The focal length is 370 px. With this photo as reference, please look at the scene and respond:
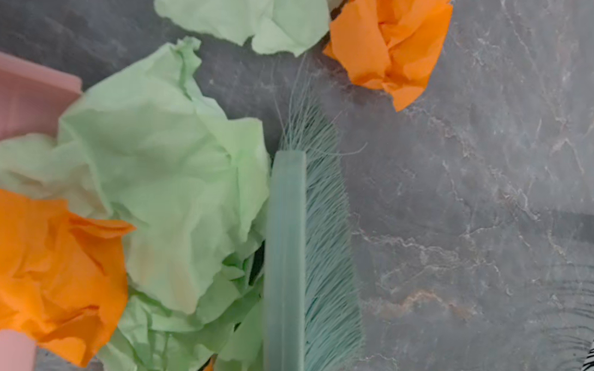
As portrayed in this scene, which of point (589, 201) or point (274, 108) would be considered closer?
point (274, 108)

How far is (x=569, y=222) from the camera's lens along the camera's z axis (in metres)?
0.36

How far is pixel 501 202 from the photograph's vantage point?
0.924 ft

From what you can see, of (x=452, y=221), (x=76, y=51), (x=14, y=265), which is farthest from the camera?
(x=452, y=221)

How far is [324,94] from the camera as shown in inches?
7.10

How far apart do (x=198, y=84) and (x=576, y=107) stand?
34.0 centimetres

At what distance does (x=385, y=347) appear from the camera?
0.22 meters

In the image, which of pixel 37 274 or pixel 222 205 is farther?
pixel 222 205

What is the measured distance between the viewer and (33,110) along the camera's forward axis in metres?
0.11

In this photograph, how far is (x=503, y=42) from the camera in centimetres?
26.3

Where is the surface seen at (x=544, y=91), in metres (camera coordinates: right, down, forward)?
(0.189, -0.065, 0.304)

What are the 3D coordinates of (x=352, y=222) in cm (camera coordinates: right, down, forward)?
(2.9, 1.9, 19.5)

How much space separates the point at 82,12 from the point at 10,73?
3.1cm

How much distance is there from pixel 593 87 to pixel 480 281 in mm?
210

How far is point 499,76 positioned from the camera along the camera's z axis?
26.5 centimetres

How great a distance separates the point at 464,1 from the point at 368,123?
3.94 inches

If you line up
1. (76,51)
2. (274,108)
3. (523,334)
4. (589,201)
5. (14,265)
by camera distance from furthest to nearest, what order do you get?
1. (589,201)
2. (523,334)
3. (274,108)
4. (76,51)
5. (14,265)

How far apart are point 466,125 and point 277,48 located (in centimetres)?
14.7

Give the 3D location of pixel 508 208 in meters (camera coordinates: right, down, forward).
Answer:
(0.160, 0.019, 0.289)

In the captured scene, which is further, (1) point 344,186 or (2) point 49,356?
(1) point 344,186

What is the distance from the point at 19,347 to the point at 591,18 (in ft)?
1.44

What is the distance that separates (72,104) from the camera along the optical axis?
0.11 metres

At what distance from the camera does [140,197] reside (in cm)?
11.9
